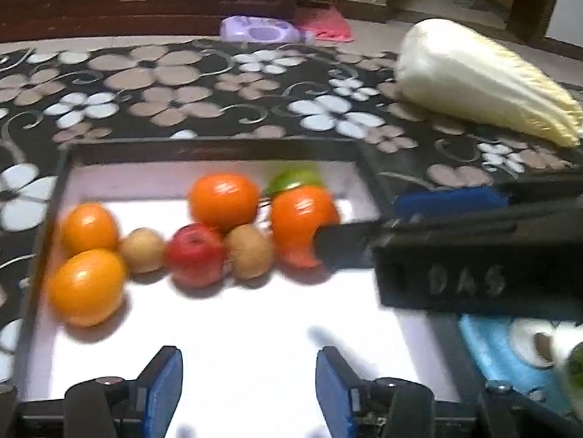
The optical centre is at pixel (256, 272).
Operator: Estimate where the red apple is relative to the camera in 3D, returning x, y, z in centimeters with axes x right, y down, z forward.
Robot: (-2.6, 0.6, 23.4)
